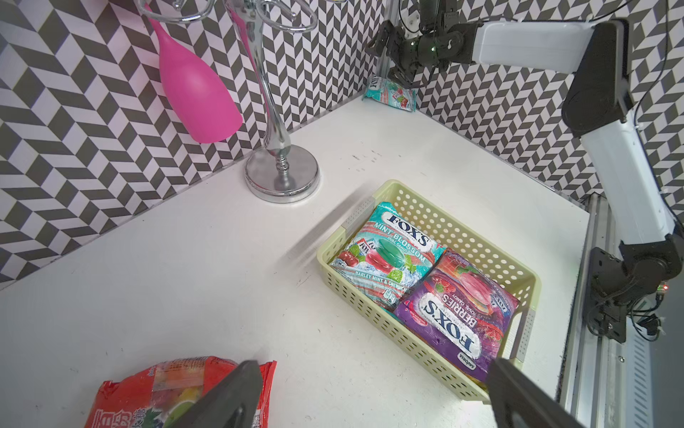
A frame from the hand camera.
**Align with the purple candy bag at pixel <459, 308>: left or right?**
right

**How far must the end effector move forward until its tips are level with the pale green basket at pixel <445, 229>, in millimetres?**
roughly 317 millimetres

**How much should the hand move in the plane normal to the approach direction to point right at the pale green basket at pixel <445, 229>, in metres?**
right 0.151 metres / down 0.106 metres

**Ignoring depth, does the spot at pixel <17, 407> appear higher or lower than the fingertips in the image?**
lower

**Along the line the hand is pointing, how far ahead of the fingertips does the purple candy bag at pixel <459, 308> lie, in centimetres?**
roughly 18.9 centimetres

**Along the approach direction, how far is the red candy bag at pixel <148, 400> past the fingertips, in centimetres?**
roughly 8.3 centimetres

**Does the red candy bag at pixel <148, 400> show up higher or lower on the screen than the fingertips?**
lower

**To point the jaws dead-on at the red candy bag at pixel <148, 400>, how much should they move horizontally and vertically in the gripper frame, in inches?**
left 8.7 inches / down 6.8 inches

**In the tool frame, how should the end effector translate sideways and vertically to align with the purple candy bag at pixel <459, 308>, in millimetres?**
right 137 millimetres / down 155 millimetres

